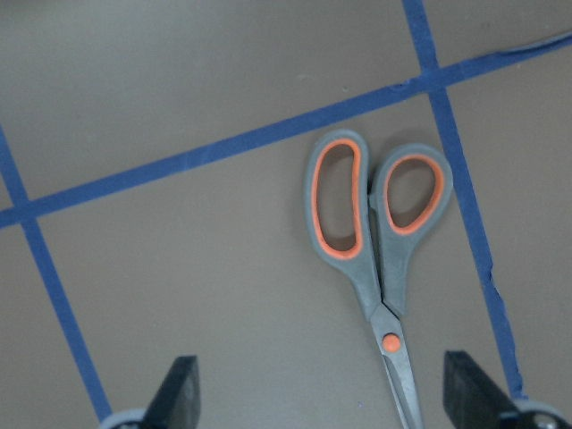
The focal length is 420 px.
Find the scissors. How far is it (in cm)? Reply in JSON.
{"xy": [378, 283], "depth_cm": 22.8}
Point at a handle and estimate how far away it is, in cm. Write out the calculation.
Pixel: (356, 263)
Edges: (307, 228), (368, 223)
Span in the image = √((368 − 307)² + (228 − 223)²) = 61 px
True span ≈ 3.4 cm
Depth = focal length × true span / span in the image = 420 × 3.4 / 61 = 23.4 cm
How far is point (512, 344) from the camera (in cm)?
23.7
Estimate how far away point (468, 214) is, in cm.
22.8
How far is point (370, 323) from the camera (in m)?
0.239
